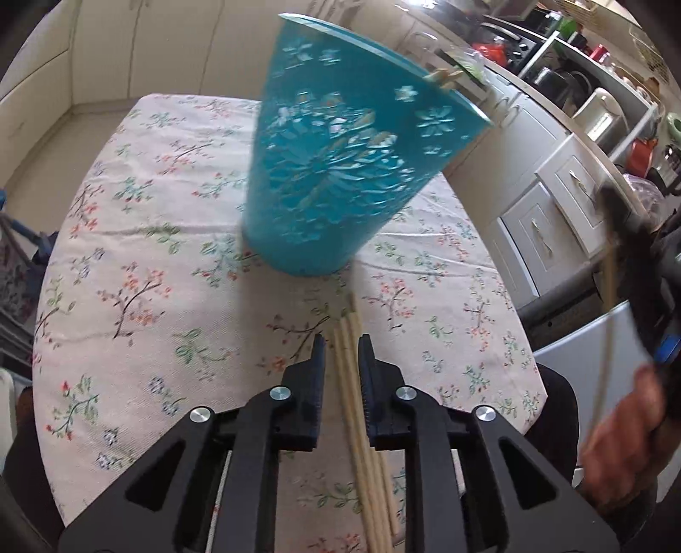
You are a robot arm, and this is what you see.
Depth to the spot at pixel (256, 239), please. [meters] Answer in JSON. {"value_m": 0.180}
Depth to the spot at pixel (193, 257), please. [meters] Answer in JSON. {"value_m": 0.165}
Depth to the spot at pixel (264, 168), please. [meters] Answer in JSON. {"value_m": 0.130}
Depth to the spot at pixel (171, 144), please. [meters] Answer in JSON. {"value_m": 0.204}
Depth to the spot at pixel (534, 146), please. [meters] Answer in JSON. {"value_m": 0.650}
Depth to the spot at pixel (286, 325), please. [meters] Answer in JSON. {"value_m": 0.172}
